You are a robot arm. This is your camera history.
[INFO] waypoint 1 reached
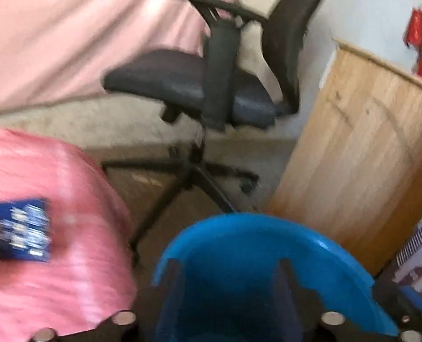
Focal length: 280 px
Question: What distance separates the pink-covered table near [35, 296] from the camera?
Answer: ~0.130 metres.

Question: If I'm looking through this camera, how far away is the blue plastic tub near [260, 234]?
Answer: ~0.328 metres.

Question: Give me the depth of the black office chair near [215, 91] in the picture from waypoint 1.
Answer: ~0.517 metres.

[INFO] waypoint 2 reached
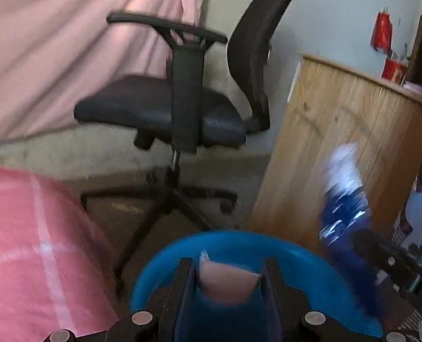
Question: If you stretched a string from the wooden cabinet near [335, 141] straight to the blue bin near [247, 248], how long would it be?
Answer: ~0.392 metres.

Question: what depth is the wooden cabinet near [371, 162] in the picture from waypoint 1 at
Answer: ~0.549 metres.

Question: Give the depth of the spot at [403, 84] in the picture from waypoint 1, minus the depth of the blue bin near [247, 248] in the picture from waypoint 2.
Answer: 0.123 metres.

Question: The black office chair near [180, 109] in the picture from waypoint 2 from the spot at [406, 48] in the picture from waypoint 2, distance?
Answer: ~3.267 metres.

